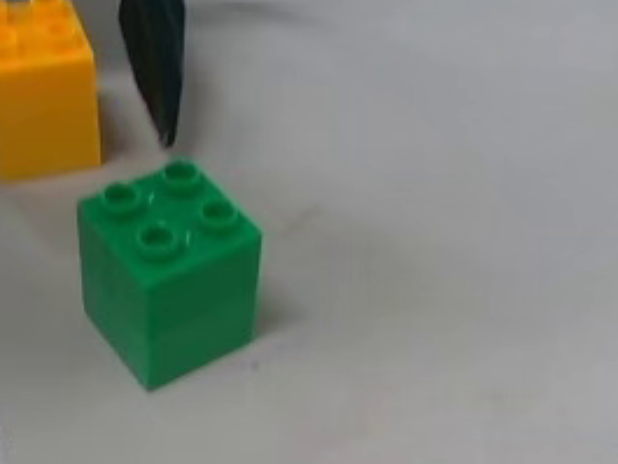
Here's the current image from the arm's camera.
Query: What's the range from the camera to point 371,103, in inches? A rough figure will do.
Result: 12 in
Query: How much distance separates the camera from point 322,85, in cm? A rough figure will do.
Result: 30 cm
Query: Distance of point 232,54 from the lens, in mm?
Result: 302 mm
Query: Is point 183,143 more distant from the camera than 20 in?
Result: no
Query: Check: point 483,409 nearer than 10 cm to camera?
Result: no
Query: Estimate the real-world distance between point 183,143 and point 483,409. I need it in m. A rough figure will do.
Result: 0.11 m
